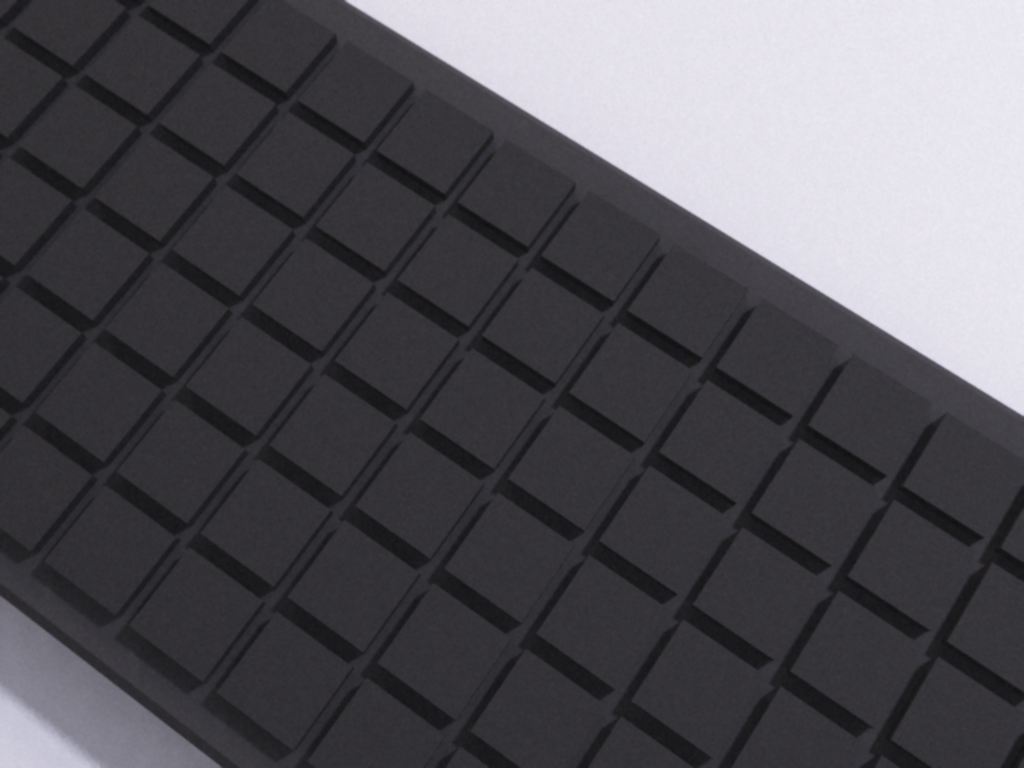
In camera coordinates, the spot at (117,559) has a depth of 19.5 cm.
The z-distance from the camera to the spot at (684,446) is 20.0 cm.
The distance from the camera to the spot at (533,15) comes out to 24.5 cm.
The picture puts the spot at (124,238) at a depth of 21.2 cm.
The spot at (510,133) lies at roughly 22.1 cm from the camera.
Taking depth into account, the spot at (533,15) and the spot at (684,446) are 10.4 cm apart.
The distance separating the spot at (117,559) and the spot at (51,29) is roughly 10.7 cm.
